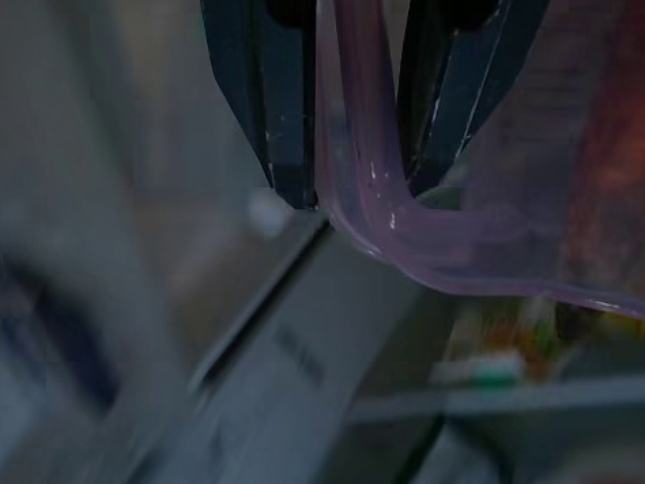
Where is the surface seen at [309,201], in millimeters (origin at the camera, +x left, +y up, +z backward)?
(2, 7, -99)

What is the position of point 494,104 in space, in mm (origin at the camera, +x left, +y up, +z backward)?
(-25, 20, -80)

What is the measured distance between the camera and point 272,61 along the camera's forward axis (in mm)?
72

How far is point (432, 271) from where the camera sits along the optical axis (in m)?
0.120

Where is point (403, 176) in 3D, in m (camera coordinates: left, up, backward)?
(-0.016, 0.013, -0.105)

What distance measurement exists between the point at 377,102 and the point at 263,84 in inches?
1.11

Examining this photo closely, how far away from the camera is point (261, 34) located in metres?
0.069

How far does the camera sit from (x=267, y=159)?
8.9 centimetres

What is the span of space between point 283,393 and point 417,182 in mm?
311

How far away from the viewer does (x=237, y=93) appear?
77mm

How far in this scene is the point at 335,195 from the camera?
106 mm

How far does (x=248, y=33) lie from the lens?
70 millimetres

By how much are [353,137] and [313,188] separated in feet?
0.039

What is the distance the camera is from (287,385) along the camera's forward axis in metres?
0.387

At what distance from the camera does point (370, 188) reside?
0.106 m

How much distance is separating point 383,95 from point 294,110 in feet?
0.080
